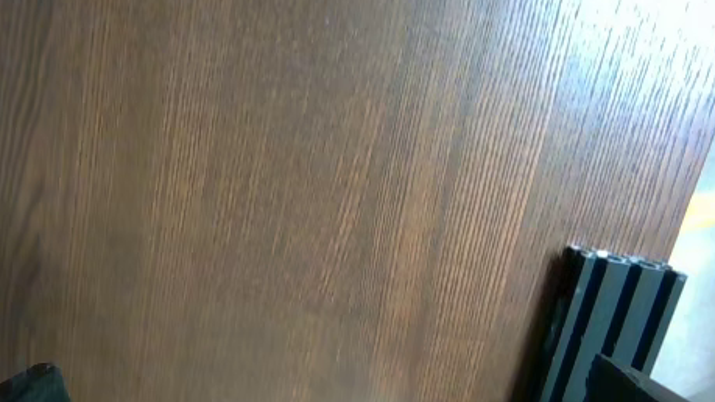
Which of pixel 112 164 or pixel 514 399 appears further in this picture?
pixel 514 399

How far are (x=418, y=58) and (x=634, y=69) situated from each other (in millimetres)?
121

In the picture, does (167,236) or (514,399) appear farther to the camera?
(514,399)

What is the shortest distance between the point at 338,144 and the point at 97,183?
0.489 ft

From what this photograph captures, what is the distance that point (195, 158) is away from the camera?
29.5cm

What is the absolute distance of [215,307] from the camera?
0.315m

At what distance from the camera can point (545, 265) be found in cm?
32.0

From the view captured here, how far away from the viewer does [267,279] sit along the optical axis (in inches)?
12.33

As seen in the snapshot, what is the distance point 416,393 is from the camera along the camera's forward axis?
0.335 m

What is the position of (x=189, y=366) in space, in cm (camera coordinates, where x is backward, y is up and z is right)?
(-32.4, -11.0, -11.1)

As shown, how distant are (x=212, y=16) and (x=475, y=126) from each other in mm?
162

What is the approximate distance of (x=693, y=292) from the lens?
328 mm

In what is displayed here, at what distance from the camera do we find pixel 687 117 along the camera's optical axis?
30.5 centimetres

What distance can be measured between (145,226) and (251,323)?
9.1 cm

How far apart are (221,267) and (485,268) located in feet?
0.534

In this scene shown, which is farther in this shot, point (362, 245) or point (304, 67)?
point (362, 245)

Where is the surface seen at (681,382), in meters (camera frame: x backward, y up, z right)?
(-0.340, -0.116, 0.205)

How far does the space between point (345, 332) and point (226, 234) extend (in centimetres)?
9.8

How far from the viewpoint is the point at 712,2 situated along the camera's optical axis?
0.292 metres

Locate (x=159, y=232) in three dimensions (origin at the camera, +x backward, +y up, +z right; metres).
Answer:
(-0.303, -0.020, -0.123)

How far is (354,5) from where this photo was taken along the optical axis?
0.281m
